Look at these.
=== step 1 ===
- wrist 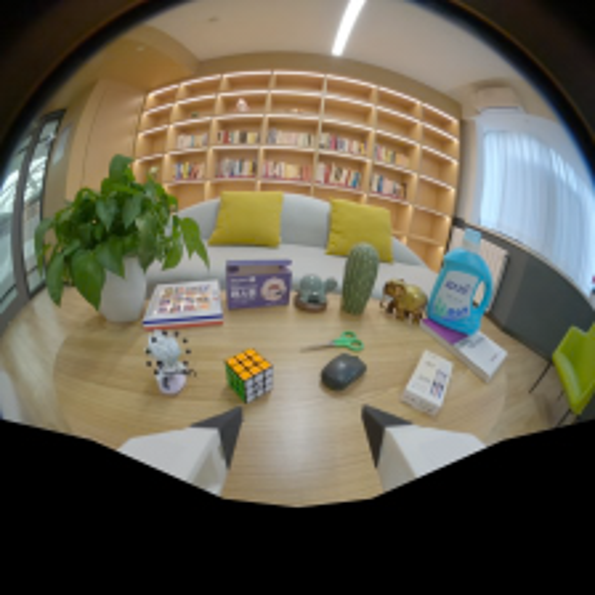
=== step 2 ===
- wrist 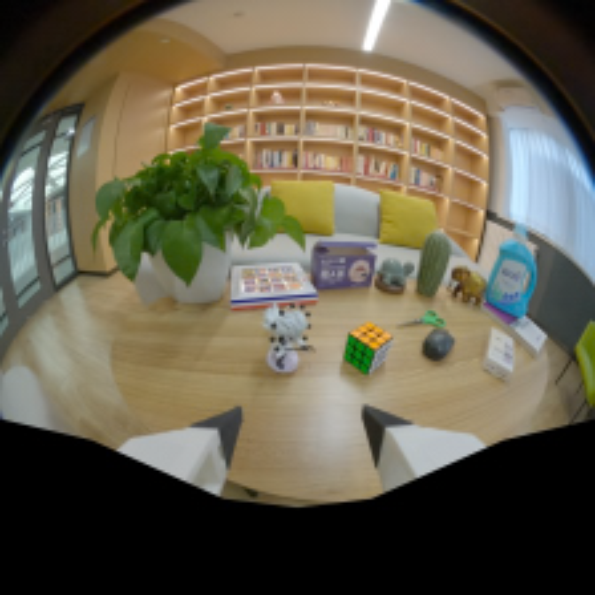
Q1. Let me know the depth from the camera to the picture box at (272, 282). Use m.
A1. Approx. 0.544 m.

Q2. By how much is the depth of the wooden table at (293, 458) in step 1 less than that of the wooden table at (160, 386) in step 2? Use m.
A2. 0.041 m.

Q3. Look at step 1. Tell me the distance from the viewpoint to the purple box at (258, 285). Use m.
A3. Approx. 0.553 m.

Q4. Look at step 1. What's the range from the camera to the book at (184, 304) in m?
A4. Approx. 0.506 m.

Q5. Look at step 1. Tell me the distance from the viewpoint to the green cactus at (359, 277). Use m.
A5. Approx. 0.542 m.

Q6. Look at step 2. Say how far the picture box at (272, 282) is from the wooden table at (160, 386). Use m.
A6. Approx. 0.341 m.

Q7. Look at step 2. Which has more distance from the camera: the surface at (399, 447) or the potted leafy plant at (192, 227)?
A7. The potted leafy plant at (192, 227).

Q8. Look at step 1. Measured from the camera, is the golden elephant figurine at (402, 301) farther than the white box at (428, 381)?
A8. Yep.

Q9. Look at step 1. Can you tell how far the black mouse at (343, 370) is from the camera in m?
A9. Approx. 0.364 m.

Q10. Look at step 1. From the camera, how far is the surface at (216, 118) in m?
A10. Approx. 1.779 m.

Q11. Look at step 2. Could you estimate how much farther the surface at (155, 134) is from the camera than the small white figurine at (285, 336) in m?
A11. Approx. 1.422 m.

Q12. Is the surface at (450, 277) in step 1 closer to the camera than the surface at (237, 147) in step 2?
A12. Yep.

